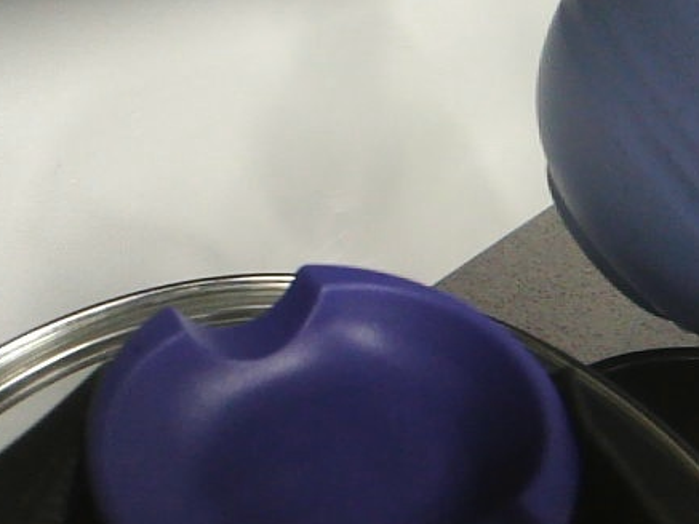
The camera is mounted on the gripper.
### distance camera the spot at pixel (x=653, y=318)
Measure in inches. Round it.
21 in.

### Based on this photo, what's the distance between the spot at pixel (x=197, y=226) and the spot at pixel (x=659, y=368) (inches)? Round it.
8 in.

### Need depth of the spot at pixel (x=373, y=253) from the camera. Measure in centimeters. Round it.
50 cm.

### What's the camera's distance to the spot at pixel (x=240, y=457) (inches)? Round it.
4 in.

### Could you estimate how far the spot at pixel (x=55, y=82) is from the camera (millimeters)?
290 mm.

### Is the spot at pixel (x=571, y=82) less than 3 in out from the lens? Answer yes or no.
No.

